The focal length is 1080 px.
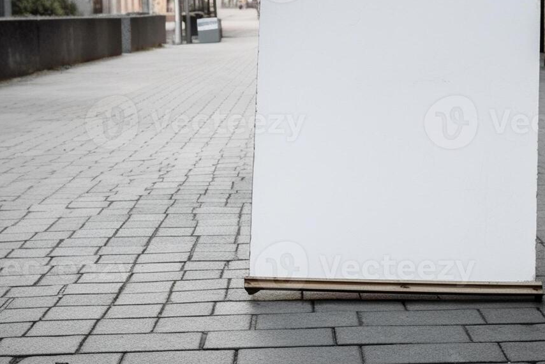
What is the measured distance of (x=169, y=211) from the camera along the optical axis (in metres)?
6.73

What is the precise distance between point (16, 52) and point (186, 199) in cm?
1256

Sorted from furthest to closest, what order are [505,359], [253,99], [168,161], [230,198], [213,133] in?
[253,99] → [213,133] → [168,161] → [230,198] → [505,359]

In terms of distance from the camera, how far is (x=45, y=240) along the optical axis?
19.5 ft

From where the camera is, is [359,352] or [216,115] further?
[216,115]

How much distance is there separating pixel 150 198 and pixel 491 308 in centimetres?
329

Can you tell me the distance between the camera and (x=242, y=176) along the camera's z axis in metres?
8.08

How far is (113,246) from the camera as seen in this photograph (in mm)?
5760

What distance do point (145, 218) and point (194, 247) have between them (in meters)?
0.87

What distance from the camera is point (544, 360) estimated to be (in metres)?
3.77

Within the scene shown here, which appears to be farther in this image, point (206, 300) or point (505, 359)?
point (206, 300)

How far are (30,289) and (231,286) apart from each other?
898 millimetres

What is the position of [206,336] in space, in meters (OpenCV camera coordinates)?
(-0.25, 0.59, 4.14)

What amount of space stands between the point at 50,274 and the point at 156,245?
2.48ft

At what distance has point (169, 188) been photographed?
7.63 metres

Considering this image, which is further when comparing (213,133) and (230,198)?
(213,133)

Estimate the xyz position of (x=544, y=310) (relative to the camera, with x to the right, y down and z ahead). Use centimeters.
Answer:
(112, 53, 441)

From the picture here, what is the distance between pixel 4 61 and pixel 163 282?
14.0 m

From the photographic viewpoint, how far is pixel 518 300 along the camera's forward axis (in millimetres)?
4527

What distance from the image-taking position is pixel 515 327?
13.7 ft

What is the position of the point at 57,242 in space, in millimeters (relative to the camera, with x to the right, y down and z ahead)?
(-1161, 324, 5889)

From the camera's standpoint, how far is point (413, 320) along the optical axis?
14.1 feet

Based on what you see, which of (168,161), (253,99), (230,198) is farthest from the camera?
(253,99)
